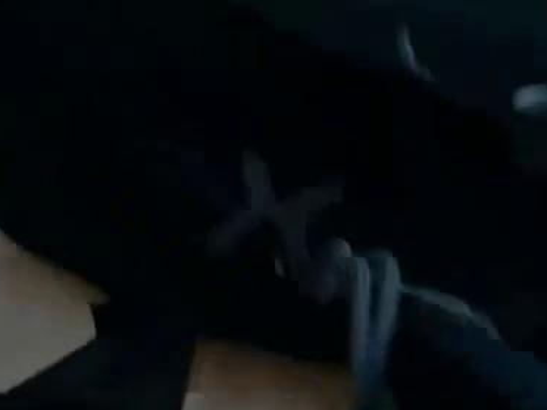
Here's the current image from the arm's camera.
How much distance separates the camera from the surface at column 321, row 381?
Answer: 194mm
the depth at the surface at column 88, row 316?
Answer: 196mm
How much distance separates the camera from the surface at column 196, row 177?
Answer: 182mm
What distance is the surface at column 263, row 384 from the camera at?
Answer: 190mm
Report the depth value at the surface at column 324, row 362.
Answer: 196mm
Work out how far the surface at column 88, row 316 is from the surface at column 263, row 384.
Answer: 78mm
